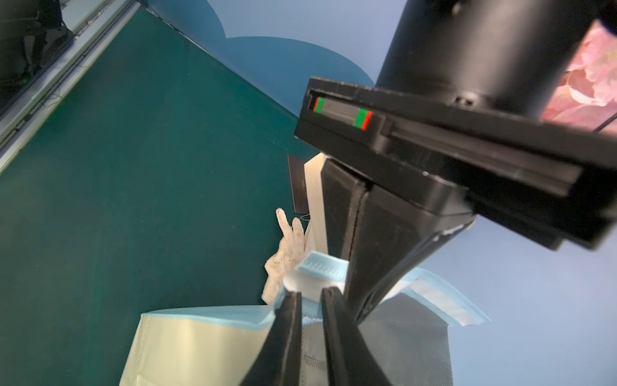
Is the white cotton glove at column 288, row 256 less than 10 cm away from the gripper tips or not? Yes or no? No.
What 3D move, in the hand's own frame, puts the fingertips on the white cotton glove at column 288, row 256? Left 4.3 cm, down 22.9 cm, forward 26.4 cm.
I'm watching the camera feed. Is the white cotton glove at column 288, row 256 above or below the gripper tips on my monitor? Above.
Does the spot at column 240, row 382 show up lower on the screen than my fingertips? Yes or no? Yes.
